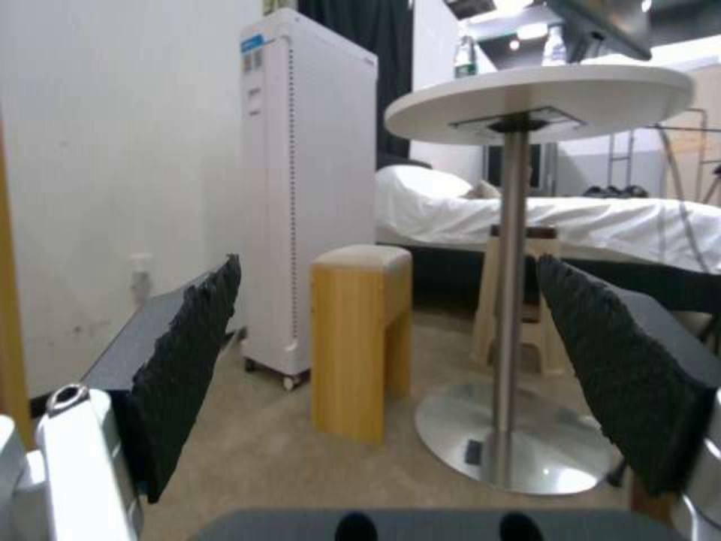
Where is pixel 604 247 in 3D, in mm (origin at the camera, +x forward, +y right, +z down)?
(1720, 1166, -76)

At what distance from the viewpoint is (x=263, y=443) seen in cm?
109.2

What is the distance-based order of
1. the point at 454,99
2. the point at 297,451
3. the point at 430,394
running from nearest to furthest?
the point at 454,99, the point at 297,451, the point at 430,394

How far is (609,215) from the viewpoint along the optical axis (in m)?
1.71

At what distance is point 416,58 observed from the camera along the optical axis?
324.9cm

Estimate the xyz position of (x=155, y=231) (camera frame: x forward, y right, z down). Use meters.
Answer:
(1.515, -0.849, -0.118)

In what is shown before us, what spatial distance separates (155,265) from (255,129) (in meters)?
0.62

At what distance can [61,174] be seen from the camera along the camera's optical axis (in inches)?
49.08

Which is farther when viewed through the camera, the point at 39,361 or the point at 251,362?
the point at 251,362

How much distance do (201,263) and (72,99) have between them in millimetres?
657

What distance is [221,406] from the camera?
50.68 inches

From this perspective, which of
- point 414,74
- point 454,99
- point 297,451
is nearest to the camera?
point 454,99

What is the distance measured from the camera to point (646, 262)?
162.0 centimetres

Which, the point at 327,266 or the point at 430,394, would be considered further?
the point at 430,394

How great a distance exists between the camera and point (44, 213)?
1.22 metres

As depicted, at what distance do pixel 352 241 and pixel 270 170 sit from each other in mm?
424

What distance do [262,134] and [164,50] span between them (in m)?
0.56

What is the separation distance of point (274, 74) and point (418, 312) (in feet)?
5.06

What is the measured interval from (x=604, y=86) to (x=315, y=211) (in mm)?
952

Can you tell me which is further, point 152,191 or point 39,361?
point 152,191

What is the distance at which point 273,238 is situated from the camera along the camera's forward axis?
4.493 ft

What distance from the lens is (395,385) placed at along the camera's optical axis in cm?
136.6

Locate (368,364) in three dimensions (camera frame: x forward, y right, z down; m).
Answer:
(1.059, 0.026, 0.206)
